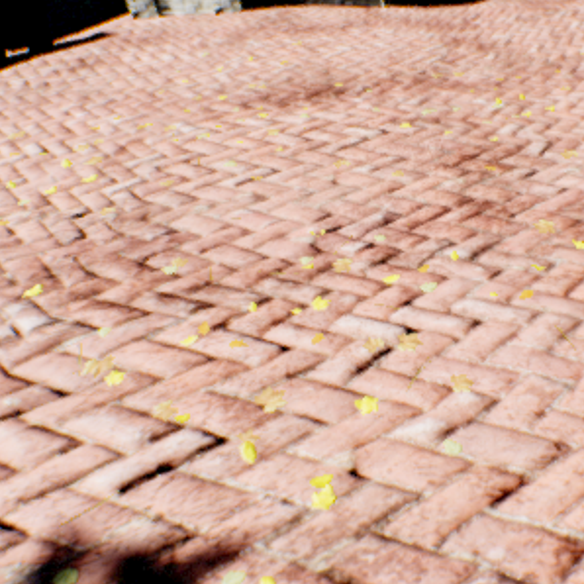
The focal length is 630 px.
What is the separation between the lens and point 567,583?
2079 millimetres

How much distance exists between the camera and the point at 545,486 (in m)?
2.35

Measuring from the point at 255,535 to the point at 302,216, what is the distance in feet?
7.31

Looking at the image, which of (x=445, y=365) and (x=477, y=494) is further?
(x=445, y=365)

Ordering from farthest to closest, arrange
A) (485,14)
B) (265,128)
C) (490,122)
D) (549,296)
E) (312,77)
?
(485,14) > (312,77) > (265,128) > (490,122) > (549,296)

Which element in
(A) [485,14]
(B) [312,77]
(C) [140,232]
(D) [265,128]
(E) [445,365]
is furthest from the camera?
(A) [485,14]

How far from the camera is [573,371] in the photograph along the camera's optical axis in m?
2.77

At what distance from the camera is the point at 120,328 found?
3532mm

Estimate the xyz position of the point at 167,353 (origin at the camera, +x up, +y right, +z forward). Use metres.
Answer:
(-0.29, -0.58, 3.31)

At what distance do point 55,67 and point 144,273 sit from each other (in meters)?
5.20

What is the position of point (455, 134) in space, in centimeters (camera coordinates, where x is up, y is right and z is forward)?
(130, 135, 491)

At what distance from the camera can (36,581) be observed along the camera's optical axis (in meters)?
2.50

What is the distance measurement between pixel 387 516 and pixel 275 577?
433 mm

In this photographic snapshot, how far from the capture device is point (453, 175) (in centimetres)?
438

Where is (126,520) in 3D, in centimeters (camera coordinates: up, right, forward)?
(-83, -59, 261)

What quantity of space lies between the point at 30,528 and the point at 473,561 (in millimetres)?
1641

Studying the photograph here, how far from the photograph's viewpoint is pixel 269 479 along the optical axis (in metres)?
2.63

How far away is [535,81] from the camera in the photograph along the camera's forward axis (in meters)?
5.76

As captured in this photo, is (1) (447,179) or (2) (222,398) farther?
(1) (447,179)

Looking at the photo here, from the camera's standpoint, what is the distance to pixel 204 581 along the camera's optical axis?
236 cm

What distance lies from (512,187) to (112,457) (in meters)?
2.94

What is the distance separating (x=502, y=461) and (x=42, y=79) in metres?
7.04

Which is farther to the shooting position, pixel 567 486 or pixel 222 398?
pixel 222 398
